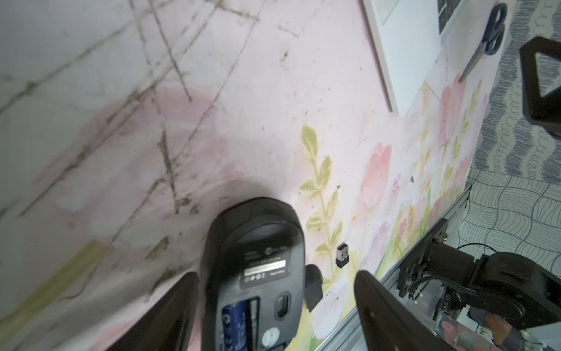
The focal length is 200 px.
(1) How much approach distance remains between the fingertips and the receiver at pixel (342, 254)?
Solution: 78 mm
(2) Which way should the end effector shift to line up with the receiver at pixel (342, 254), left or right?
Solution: right
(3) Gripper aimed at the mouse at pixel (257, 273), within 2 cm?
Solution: yes
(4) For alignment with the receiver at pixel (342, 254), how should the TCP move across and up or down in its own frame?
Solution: 66 mm to the right; 70 mm down
